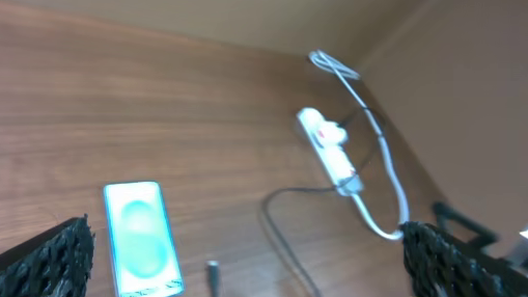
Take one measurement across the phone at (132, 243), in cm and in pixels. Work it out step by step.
Actual size: about 7.2 cm
Edge pixels: (111, 246), (172, 238)
Apparent size = sqrt((172 - 111)^2 + (246 - 238)^2) = 62 px
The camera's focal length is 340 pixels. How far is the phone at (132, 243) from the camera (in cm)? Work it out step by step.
Depth = focal length * actual size / apparent size = 340 * 7.2 / 62 = 39.5 cm
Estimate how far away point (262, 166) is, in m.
0.60
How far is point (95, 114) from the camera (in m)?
0.48
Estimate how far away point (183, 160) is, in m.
0.51
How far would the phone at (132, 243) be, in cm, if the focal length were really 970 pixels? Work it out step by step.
Depth = focal length * actual size / apparent size = 970 * 7.2 / 62 = 112.6 cm
